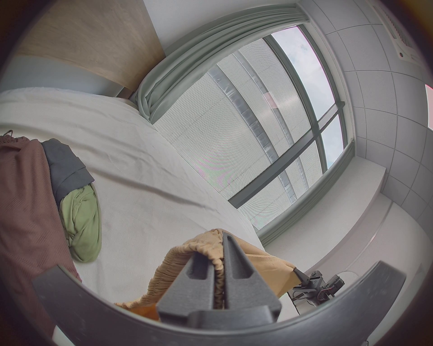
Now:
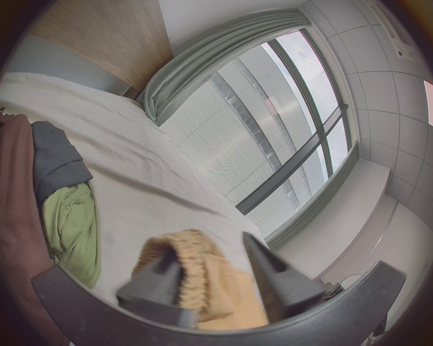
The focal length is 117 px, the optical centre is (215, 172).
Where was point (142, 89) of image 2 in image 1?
[136, 89]
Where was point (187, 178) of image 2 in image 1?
[177, 174]
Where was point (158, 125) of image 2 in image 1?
[152, 123]
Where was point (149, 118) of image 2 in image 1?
[143, 117]
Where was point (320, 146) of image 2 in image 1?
[314, 142]
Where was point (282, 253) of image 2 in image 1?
[273, 246]
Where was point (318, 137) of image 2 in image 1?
[312, 133]
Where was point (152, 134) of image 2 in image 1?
[145, 134]
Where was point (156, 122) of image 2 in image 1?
[150, 120]
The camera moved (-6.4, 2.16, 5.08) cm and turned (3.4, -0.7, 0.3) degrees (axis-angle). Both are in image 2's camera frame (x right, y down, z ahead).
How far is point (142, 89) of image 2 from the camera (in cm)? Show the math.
In image 1: (136, 89)
Lens distortion: too large to triangulate
Estimated depth ~ 69.5 cm
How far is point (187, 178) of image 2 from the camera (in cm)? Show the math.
In image 1: (177, 174)
Lens distortion: small
Without the rotation = (177, 174) rotated by (-3.4, 0.7, -0.3) degrees = (178, 181)
Shift in x = 178 - 187 = -9 px, too small to triangulate
Estimated depth ~ 64.2 cm
